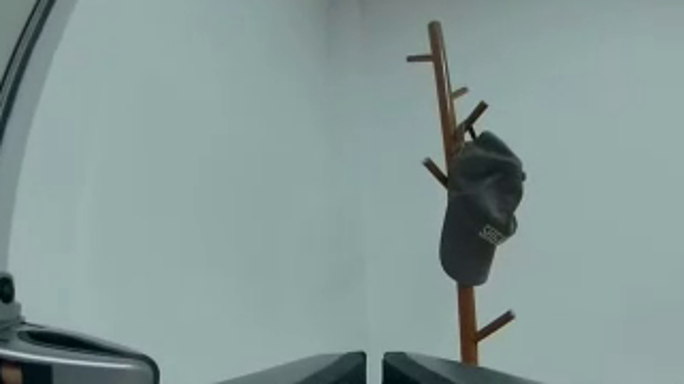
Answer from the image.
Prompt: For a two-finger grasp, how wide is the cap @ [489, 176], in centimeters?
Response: 11.0cm

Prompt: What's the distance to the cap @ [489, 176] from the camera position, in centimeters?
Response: 50.5cm

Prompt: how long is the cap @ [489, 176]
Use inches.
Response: 10.5in

